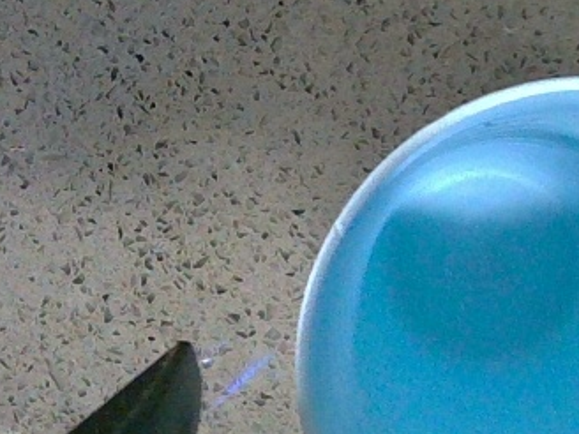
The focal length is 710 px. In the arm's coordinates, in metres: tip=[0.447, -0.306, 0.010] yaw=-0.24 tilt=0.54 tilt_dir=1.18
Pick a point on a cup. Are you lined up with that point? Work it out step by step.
Cup: at (525, 284)
Going straight down, the gripper lands at: (386, 312)
Gap right in the picture ≈ 0.034 m
Gap up in the picture ≈ 0.007 m
Picture right, in the arm's axes = (cos(yaw), sin(yaw)) = (cos(-0.24), sin(-0.24)) = (0.971, -0.238)
Picture up, in the arm's axes = (-sin(yaw), cos(yaw)) = (0.238, 0.971)
Move = gap right * picture right + gap up * picture up = 0.034 * (0.971, -0.238) + 0.007 * (0.238, 0.971) = (0.035, -0.001) m
Target = tip + move = (0.447, -0.306) + (0.035, -0.001) = (0.482, -0.307) m
Length of the move = sqrt(0.035^2 + (-0.001)^2) = 0.035 m
Lined up (within 0.02 m)? 0.035 >= 0.02, so no
